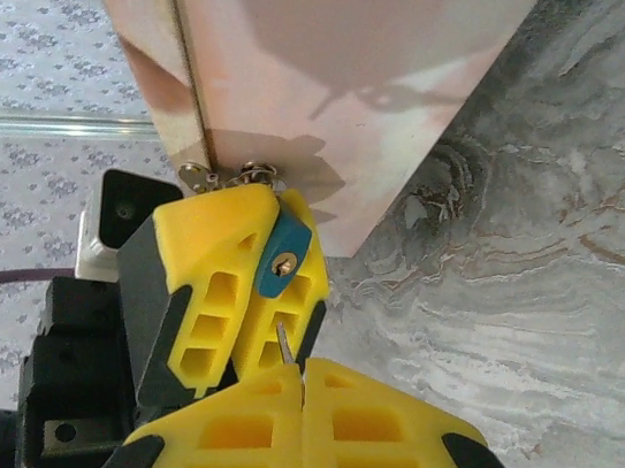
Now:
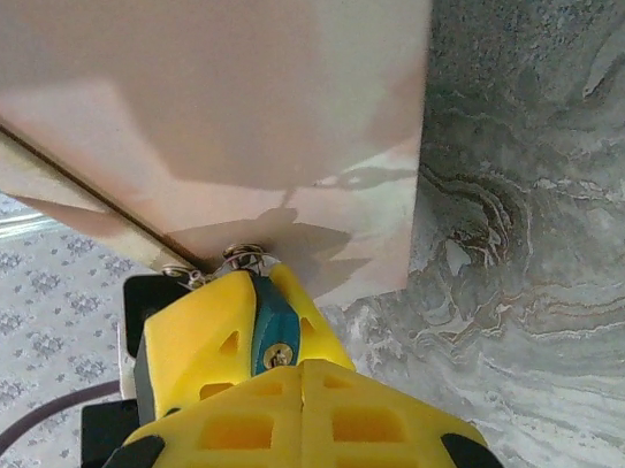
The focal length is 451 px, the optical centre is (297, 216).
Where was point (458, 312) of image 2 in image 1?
[404, 261]
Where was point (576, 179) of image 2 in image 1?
[535, 146]
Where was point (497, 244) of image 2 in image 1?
[455, 200]
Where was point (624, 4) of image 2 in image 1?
[609, 2]
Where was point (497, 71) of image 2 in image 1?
hidden
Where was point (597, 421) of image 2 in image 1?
[505, 351]
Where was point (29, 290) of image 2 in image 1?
out of view
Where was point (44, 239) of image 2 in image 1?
out of view
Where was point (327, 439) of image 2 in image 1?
on the gripper
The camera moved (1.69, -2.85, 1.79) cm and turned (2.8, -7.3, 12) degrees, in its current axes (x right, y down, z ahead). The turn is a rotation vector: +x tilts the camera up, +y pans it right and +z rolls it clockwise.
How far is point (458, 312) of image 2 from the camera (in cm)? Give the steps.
Same point in image 1: (404, 261)
Lens distortion: small
Without the rotation = (404, 261) rotated by (-2.8, 7.3, -12) degrees = (477, 255)
Disparity in y = 255 - 312 = -57 px
Pixels from centre = 255 - 216 = 39 px
Depth = (focal length * move down - pixels from centre * move ahead) / disparity = (451 * (-2.85) - 39 * 1.79) / (-57) = (-1285.35 - 69.81) / (-57) = -1355.16 / (-57) = 23.8 cm
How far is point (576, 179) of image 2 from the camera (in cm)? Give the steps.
Same point in image 1: (535, 146)
Lens distortion: small
Without the rotation = (535, 146) rotated by (-2.8, 7.3, -12) degrees = (591, 106)
Disparity in y = 106 - 179 = -73 px
Pixels from centre = 106 - 216 = -110 px
Depth = (focal length * move down - pixels from centre * move ahead) / disparity = (451 * (-2.85) - (-110) * 1.79) / (-73) = (-1285.35 - (-196.9)) / (-73) = -1088.45 / (-73) = 14.9 cm
